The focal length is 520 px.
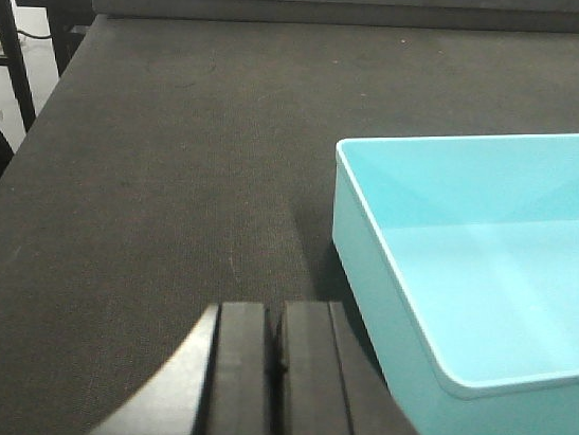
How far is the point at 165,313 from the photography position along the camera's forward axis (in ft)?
1.350

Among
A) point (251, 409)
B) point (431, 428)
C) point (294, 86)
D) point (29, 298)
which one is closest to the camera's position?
point (251, 409)

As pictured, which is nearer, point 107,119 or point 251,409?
point 251,409

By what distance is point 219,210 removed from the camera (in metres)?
0.524

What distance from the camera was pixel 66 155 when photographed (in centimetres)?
58.7

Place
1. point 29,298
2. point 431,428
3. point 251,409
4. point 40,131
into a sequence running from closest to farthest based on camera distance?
point 251,409 → point 431,428 → point 29,298 → point 40,131

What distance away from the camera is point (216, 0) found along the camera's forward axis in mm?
949

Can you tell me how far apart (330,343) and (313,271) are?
0.369 metres

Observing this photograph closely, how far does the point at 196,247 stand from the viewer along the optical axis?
0.476 m

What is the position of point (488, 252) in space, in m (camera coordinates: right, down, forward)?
(0.177, 0.031, 0.484)

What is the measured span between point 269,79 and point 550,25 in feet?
1.786

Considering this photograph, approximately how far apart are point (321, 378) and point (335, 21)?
0.994 meters

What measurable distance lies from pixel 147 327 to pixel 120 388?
0.053 meters

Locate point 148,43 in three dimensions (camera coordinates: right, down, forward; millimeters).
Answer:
(-241, -297, 876)

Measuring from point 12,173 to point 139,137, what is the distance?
147mm

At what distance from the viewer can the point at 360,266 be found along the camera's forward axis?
0.407 metres

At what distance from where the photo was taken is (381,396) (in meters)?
0.085

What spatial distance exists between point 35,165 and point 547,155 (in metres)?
0.514

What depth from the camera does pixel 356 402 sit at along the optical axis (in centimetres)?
8.3

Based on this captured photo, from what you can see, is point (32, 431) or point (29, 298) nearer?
point (32, 431)

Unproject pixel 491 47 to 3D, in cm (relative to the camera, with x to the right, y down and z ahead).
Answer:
(33.9, -28.7, 89.0)

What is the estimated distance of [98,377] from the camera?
1.190 ft
